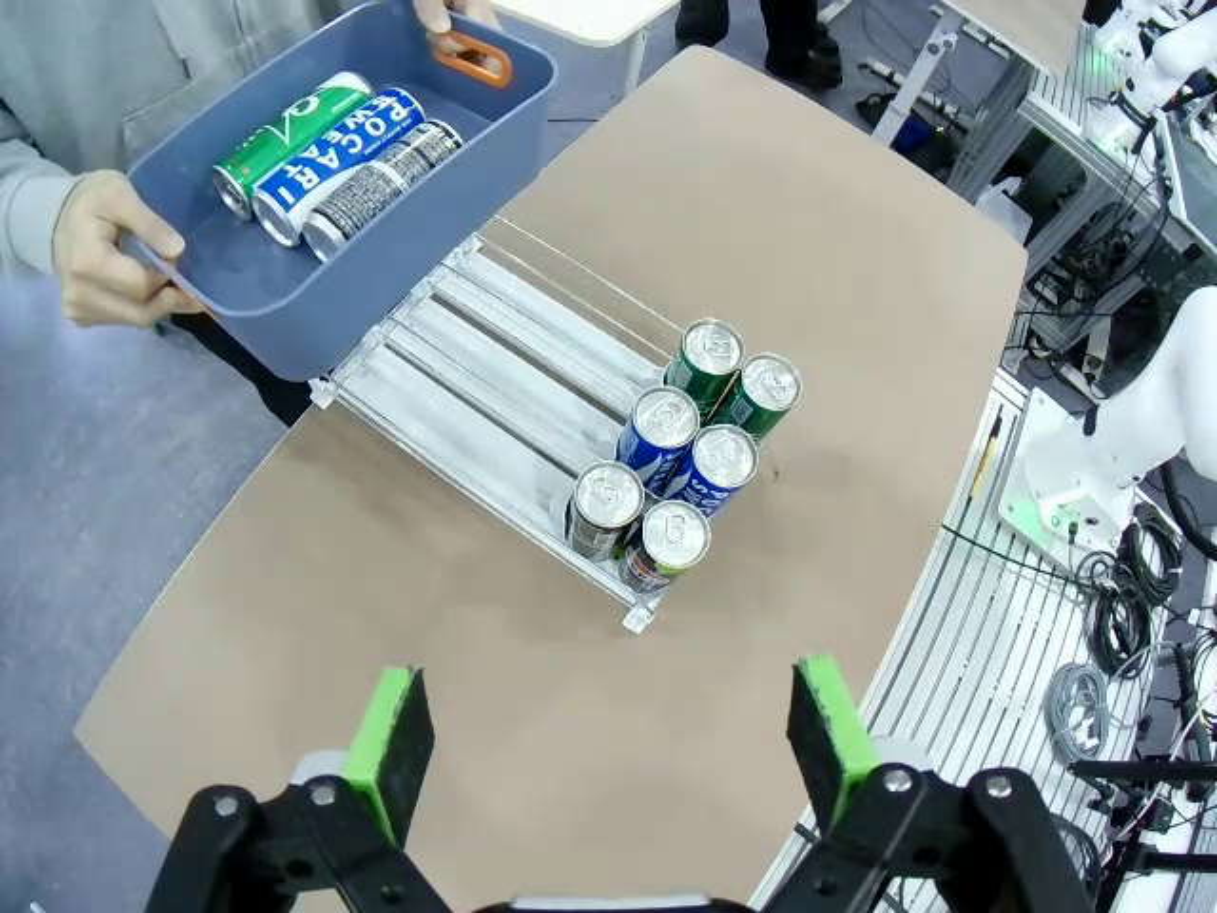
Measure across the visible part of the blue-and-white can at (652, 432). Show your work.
Real size ≈ 4.8 cm
Endpoints: (629, 417), (683, 452)
Size in the image = √((683 - 629)² + (452 - 417)²) = 64 px
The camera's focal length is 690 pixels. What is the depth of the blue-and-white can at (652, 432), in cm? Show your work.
Distance from the camera = focal length · real size / size in the image = 690 · 4.8 / 64 = 51.8 cm
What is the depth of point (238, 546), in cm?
56.2
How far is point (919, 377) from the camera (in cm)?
73.7
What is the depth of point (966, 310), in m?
0.789
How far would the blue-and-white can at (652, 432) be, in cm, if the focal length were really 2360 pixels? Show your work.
Distance from the camera = focal length · real size / size in the image = 2360 · 4.8 / 64 = 177.0 cm
